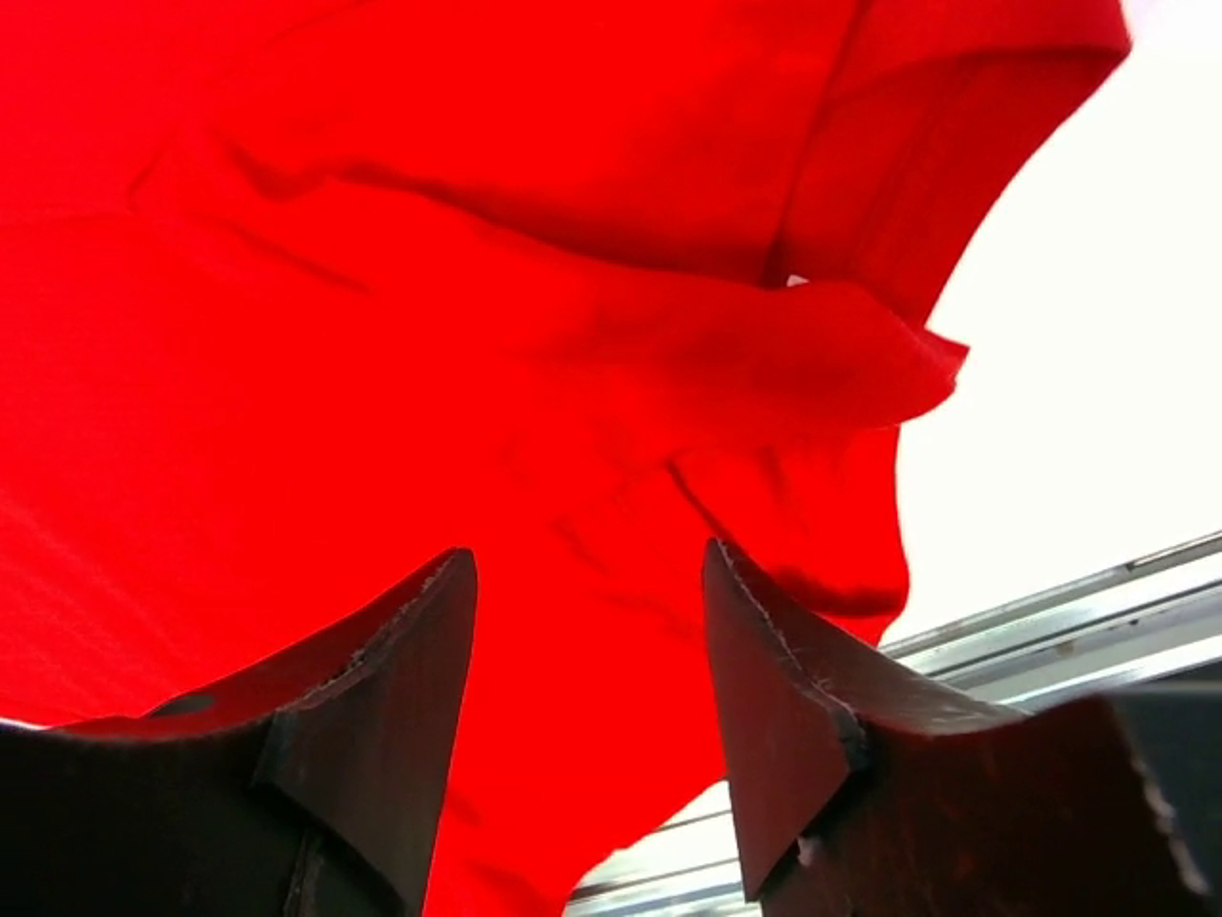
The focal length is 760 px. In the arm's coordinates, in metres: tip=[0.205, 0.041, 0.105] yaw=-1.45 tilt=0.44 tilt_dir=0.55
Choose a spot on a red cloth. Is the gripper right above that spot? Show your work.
Red cloth: at (379, 285)
Going straight down, the gripper lands at: (649, 408)
Gap right in the image ≈ -0.076 m
Gap up in the image ≈ 0.034 m
Image right, in the arm's axes = (cos(yaw), sin(yaw)) = (cos(-1.45), sin(-1.45)) = (0.121, -0.993)
Image up, in the arm's axes = (-sin(yaw), cos(yaw)) = (0.993, 0.121)
Move = gap right * image right + gap up * image up = -0.076 * (0.121, -0.993) + 0.034 * (0.993, 0.121) = (0.025, 0.080) m
Target = tip + move = (0.205, 0.041) + (0.025, 0.080) = (0.230, 0.121) m
Length of the move = sqrt(0.025^2 + 0.080^2) = 0.084 m
Lined up (within 0.02 m)? 0.084 >= 0.02, so no
